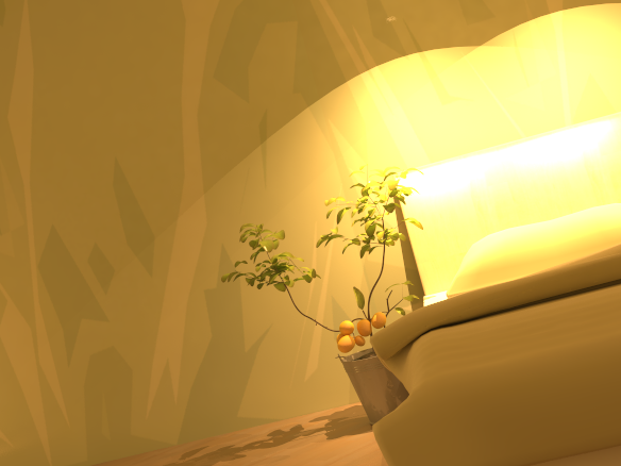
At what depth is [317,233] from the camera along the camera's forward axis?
13.3 ft

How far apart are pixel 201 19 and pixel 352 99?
0.76m

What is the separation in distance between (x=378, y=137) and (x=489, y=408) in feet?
8.04

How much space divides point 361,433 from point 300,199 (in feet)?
3.54

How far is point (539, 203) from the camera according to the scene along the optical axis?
149 inches

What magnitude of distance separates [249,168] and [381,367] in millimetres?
1117

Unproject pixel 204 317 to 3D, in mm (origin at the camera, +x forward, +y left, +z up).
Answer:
(4122, 463, -368)

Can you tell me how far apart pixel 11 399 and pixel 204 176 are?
1343mm

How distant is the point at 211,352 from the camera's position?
13.5 feet

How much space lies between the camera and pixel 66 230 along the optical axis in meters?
4.18

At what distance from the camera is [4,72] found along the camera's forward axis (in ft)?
13.7

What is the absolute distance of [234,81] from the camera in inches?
161

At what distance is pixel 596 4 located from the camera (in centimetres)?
391

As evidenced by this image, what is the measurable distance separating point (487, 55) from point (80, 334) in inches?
84.4

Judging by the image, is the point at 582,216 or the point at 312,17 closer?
the point at 582,216

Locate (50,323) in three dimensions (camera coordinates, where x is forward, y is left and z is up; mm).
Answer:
(4197, 1166, -408)

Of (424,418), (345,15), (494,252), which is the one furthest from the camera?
(345,15)

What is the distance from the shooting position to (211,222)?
13.5 ft

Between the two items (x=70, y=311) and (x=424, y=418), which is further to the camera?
(x=70, y=311)

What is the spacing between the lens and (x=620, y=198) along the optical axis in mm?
3739

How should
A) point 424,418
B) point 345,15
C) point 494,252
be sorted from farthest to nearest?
point 345,15, point 494,252, point 424,418

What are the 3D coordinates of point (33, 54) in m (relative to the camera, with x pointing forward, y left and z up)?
(4.17, 1.25, 0.80)

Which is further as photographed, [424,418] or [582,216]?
[582,216]
